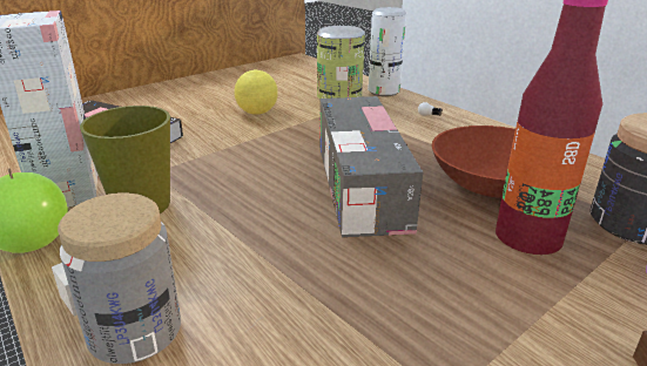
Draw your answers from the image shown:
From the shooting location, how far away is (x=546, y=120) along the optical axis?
1.410 feet

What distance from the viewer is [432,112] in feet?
2.54

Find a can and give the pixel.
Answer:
[386, 51]

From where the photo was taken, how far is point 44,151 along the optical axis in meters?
0.51

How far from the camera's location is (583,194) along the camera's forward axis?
58.5 cm

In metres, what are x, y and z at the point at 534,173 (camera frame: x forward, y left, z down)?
(0.453, -0.177, -0.009)

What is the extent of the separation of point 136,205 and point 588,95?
0.35 meters

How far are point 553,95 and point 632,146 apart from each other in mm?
111

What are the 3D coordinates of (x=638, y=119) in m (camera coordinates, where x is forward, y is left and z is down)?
(0.500, -0.287, -0.059)

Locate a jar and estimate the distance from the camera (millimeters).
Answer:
[120,276], 320 millimeters

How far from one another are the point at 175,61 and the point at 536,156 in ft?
2.29

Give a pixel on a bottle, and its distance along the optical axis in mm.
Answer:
[555, 127], 429 mm

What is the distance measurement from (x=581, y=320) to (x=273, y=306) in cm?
23.8

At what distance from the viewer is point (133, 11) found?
85.8 centimetres

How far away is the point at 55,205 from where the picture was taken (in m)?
0.46

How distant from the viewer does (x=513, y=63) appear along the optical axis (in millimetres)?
1080

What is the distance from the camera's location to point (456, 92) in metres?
1.22
